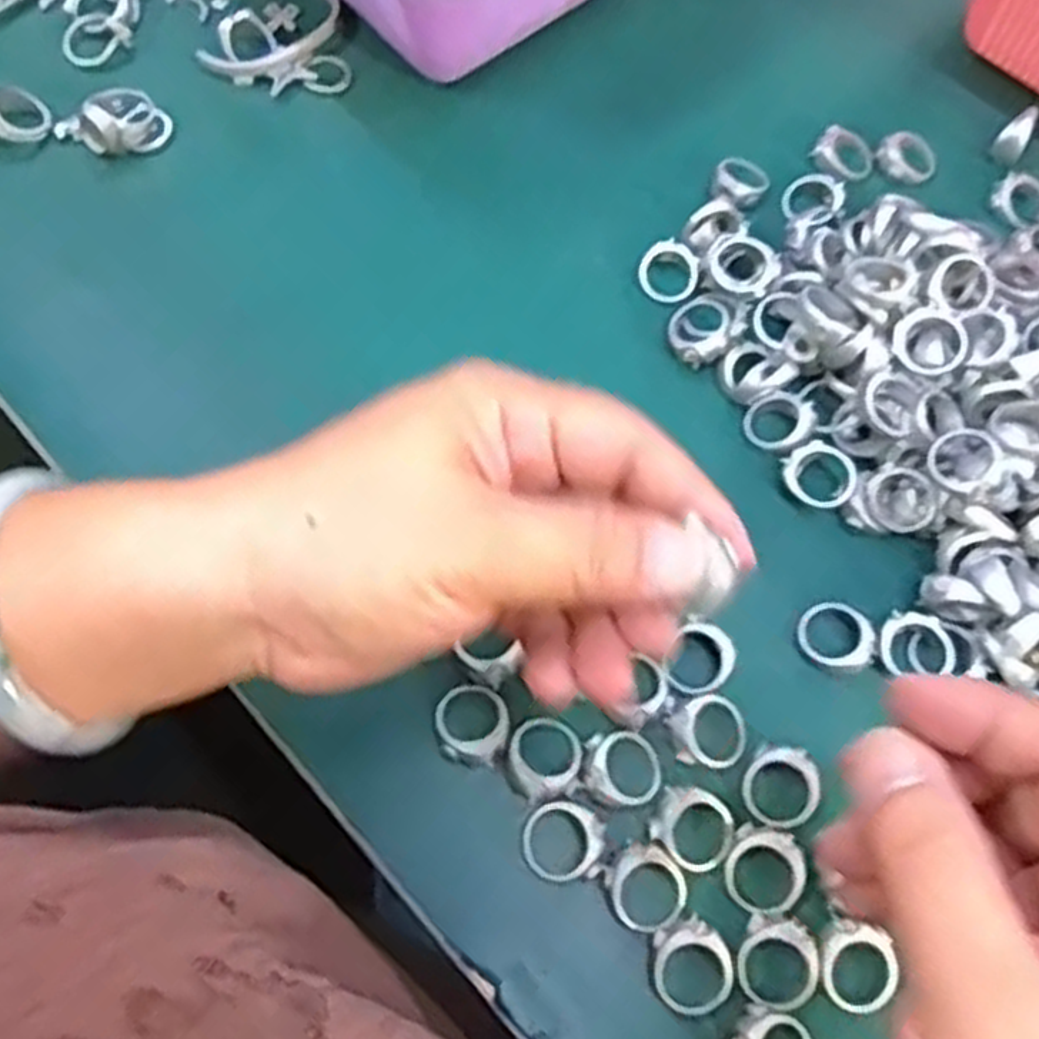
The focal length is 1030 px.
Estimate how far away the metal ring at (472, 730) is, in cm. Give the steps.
Endpoints: (471, 682), (471, 767)
Physical size ≈ 2.5 cm
Size in pixels = 767 - 682 = 85 px
Distance from the camera = focal length × physical size / size in pixels = 1030 × 2.5 / 85 = 30.3 cm
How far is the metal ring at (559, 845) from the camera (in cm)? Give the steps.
Endpoints: (564, 798), (564, 885)
Physical size ≈ 2.4 cm
Size in pixels = 885 - 798 = 87 px
Distance from the camera = focal length × physical size / size in pixels = 1030 × 2.4 / 87 = 28.4 cm
